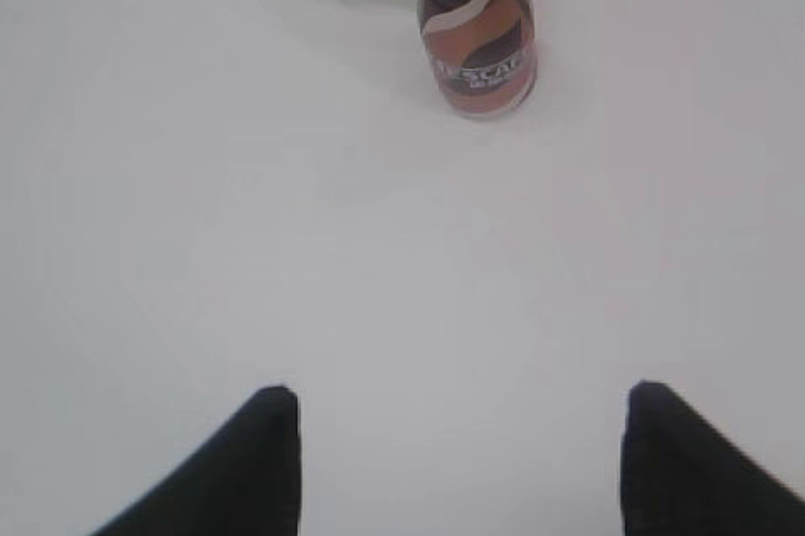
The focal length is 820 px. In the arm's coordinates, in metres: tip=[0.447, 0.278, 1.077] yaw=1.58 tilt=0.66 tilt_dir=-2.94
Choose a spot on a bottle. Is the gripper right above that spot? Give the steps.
Bottle: pixel (474, 14)
Spot straight below the gripper: (538, 458)
Gap right in the picture ≈ -0.021 m
Gap up in the picture ≈ 0.192 m
Picture right, in the arm's axes = (cos(yaw), sin(yaw)) = (cos(1.58), sin(1.58)) = (-0.009, 1.000)
Picture up, in the arm's axes = (-sin(yaw), cos(yaw)) = (-1.000, -0.009)
Move = gap right × picture right + gap up × picture up = -0.021 × (-0.009, 1.000) + 0.192 × (-1.000, -0.009) = (-0.192, -0.023) m
Goal = tip + move = (0.447, 0.278) + (-0.192, -0.023) = (0.255, 0.255) m
Distance to move = √((-0.192)² + (-0.023)²) = 0.193 m
Lined up (within 0.02 m)? 0.193 ≥ 0.02, so no
